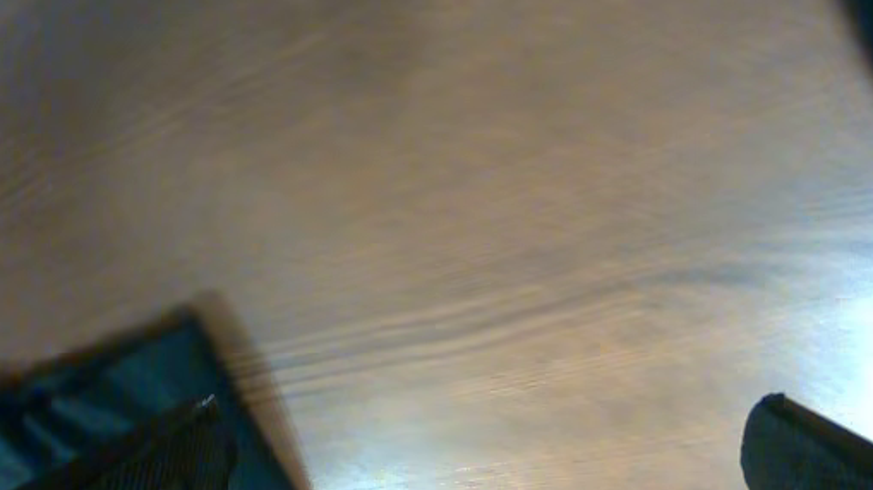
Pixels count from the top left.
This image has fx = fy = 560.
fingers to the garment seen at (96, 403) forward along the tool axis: 8.4 in
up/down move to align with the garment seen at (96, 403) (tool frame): 7.7 in down
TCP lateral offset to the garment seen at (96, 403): 10.4 in to the left
